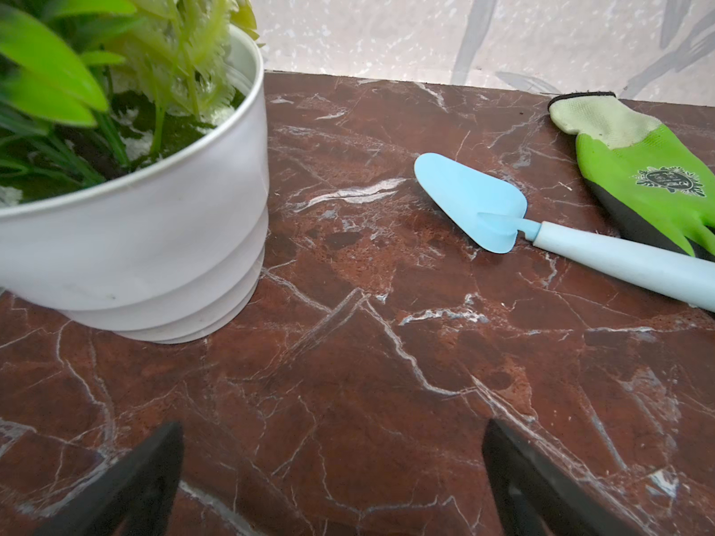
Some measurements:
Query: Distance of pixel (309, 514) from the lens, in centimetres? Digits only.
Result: 13.1
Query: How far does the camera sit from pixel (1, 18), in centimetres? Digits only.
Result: 5.2
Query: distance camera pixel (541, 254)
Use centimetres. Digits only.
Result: 22.8
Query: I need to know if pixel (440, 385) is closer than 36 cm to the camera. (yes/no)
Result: Yes.
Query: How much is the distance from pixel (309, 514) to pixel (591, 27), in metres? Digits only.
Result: 0.493
